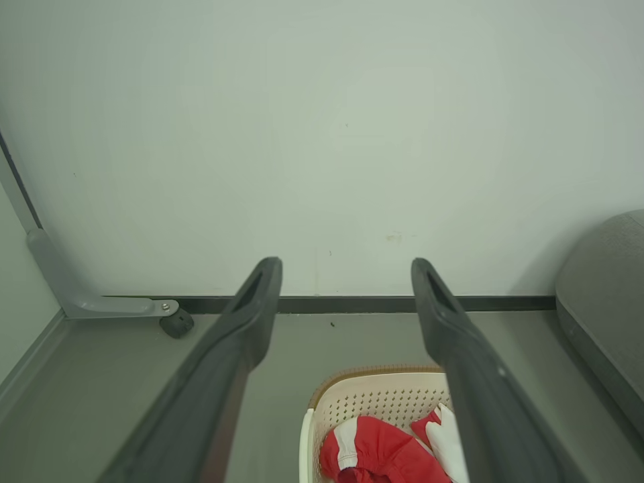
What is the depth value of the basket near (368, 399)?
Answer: 481mm
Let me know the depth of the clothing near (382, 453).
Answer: 430mm
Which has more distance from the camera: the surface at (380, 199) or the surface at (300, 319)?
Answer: the surface at (300, 319)
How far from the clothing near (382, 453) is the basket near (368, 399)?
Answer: 76mm
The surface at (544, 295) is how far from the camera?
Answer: 746mm
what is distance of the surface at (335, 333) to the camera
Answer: 692mm
